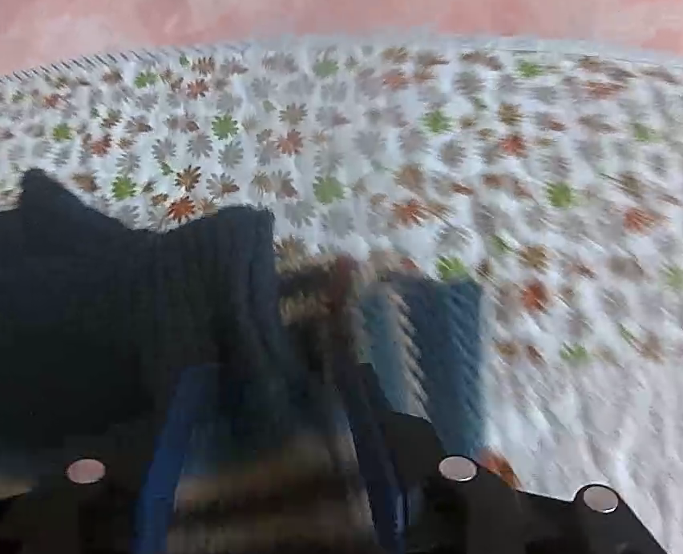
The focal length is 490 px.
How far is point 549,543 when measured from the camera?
0.072 m

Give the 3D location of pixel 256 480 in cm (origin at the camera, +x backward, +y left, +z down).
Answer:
(-14.8, 2.6, 6.6)

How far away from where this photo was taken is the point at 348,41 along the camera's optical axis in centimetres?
23.5

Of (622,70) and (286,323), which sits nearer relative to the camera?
(286,323)

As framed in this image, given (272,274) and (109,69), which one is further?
(109,69)

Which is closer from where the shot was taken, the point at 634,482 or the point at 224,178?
the point at 634,482

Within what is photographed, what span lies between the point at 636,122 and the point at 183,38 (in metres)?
0.252

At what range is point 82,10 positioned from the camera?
0.281 m

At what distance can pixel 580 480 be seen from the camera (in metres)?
0.158

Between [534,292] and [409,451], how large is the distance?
0.378 ft

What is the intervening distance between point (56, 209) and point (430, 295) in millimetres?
168

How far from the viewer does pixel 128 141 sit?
23.1cm

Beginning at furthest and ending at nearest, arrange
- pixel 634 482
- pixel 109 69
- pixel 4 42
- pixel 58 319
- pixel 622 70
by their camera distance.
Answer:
pixel 4 42, pixel 109 69, pixel 622 70, pixel 58 319, pixel 634 482

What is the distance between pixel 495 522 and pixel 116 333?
15.1 centimetres

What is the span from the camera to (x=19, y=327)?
0.176 m

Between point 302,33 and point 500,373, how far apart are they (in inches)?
7.73

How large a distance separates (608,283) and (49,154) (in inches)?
11.28

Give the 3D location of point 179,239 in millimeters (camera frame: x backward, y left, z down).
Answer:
(-187, 64, -15)

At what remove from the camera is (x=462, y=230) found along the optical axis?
197mm

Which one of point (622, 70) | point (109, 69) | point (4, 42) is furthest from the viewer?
point (4, 42)

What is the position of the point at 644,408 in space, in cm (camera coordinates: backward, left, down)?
(-16.2, -12.0, 5.2)

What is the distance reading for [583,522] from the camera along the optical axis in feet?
0.229

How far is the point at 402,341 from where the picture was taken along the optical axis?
142 millimetres
